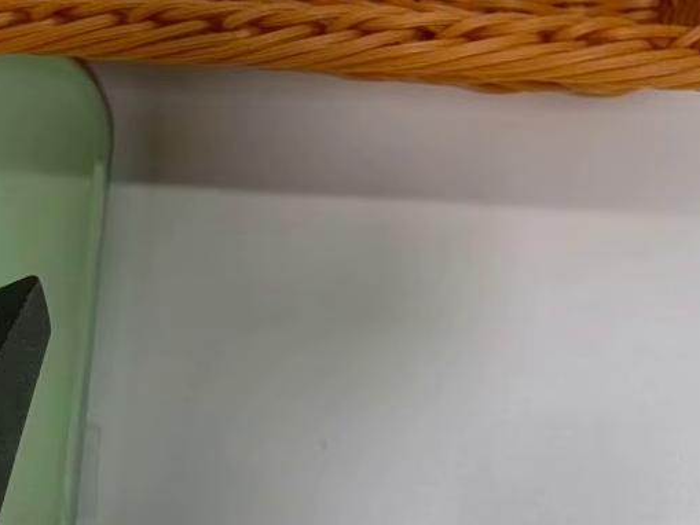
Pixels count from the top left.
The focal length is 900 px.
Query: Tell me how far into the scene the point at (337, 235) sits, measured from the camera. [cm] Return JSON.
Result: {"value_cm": 30.3}
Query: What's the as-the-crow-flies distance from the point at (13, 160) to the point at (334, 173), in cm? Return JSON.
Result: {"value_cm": 11.3}
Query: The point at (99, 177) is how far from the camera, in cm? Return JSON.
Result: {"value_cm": 30.7}
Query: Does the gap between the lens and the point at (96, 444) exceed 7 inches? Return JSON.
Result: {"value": true}
